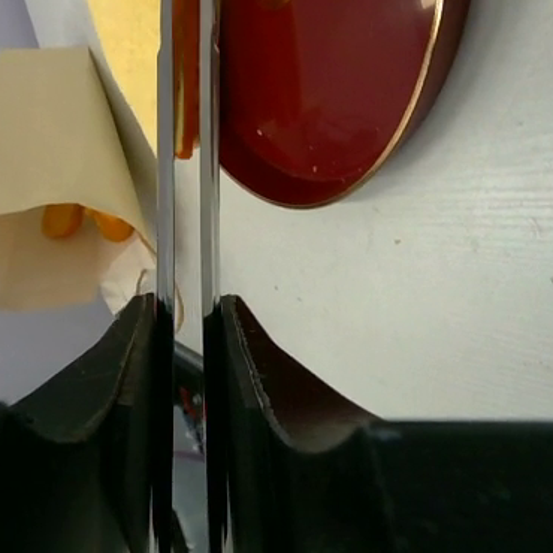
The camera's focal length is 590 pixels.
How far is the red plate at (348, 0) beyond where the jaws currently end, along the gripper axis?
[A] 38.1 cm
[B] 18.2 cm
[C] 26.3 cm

[B]

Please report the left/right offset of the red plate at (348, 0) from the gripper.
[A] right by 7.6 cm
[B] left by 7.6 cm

[A]

